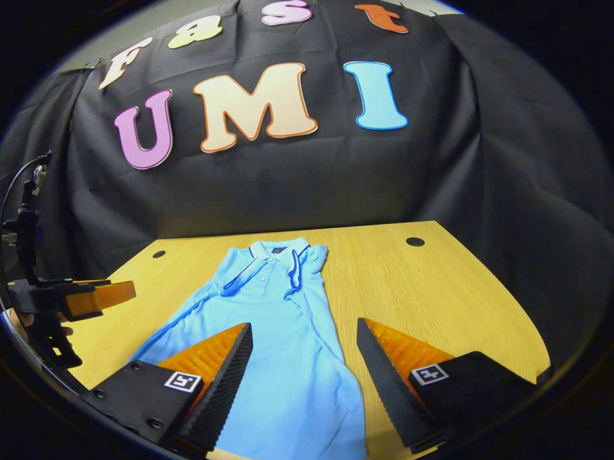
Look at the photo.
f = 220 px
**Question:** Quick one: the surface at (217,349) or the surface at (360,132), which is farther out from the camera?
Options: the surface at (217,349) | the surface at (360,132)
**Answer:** the surface at (360,132)

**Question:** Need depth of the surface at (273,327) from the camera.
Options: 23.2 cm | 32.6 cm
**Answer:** 32.6 cm

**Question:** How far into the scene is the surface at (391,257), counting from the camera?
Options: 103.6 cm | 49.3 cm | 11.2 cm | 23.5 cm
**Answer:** 49.3 cm

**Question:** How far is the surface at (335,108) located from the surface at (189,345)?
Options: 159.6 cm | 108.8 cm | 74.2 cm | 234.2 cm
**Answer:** 74.2 cm

